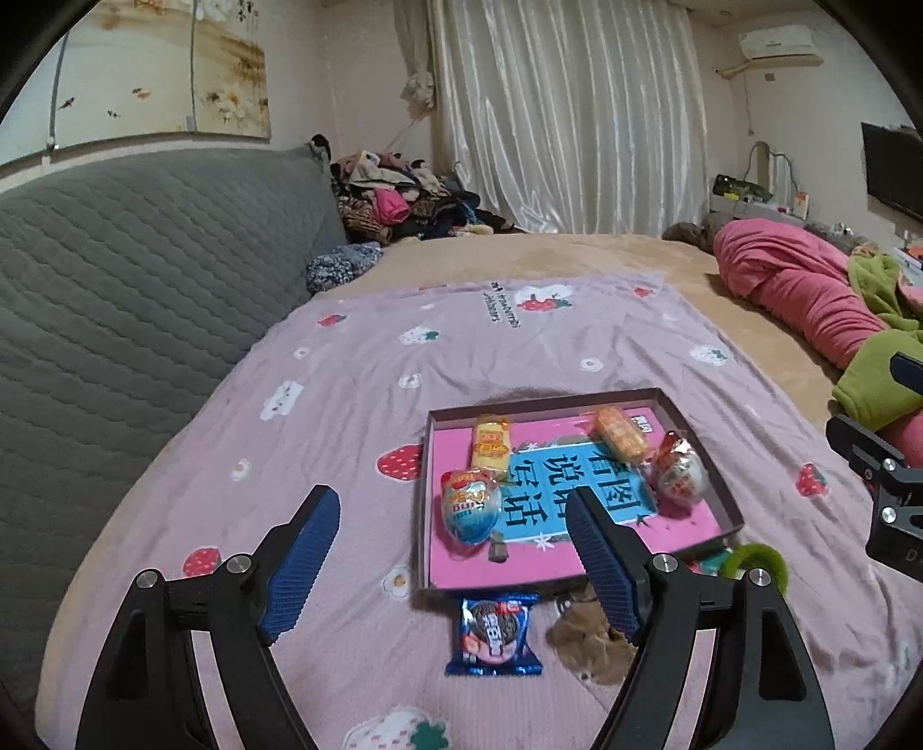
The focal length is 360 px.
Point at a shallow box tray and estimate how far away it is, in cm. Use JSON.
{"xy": [543, 405], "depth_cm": 43.3}
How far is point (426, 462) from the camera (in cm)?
37.0
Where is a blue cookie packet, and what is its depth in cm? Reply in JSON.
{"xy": [496, 638], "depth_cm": 21.8}
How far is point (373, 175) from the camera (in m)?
1.604
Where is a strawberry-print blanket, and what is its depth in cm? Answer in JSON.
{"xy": [346, 370], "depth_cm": 57.4}
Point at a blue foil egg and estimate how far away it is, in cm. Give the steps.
Position in the image: (471, 508)
Endpoints: (441, 504), (501, 509)
Size in pixels = √((501 − 441)² + (509 − 504)²) = 60 px
Actual size ≈ 5.3 cm
Distance = focal length × actual size / size in pixels = 360 × 5.3 / 60 = 31.8 cm
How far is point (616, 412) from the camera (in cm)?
39.2
